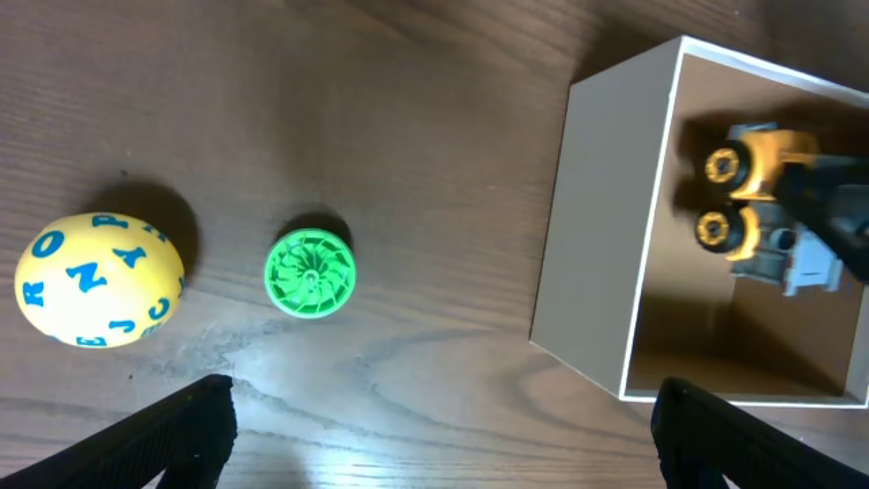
Edge to edge, how wide is the green disc? Answer: around 5.1cm
